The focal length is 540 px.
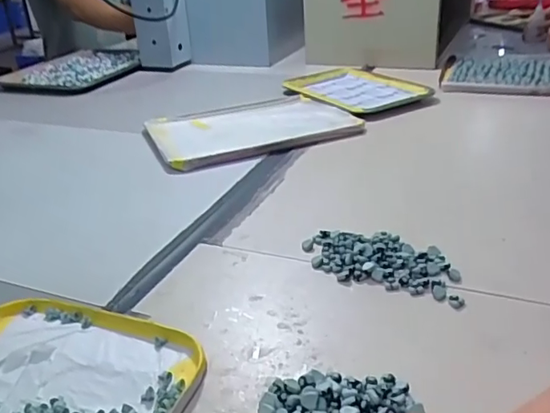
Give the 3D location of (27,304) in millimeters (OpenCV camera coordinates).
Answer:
(-214, 85, 470)

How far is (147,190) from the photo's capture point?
85.3cm

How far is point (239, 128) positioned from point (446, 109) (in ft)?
1.257

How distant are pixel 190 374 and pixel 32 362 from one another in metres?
0.124

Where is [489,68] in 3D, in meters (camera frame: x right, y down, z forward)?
(0.444, -0.285, 1.125)

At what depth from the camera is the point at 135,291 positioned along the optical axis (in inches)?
19.69

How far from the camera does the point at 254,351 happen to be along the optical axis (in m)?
0.419

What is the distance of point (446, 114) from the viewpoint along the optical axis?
38.81 inches

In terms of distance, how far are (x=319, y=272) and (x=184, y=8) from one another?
0.977 meters

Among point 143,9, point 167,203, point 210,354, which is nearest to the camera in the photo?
point 210,354

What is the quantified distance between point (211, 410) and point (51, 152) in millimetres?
723

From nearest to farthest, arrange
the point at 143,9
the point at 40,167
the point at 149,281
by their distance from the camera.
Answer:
the point at 149,281 → the point at 40,167 → the point at 143,9

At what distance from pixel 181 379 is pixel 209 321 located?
72 mm

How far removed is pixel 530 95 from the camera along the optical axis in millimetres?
977

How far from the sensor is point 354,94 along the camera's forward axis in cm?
103.1

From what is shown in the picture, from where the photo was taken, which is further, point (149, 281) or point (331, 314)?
point (149, 281)

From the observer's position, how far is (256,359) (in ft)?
1.348

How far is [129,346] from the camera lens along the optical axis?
429 millimetres

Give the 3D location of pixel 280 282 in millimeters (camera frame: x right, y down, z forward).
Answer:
(5, 70, 499)

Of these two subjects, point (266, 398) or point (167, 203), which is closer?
point (266, 398)

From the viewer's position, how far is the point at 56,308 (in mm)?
468

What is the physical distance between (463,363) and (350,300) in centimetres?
11.0
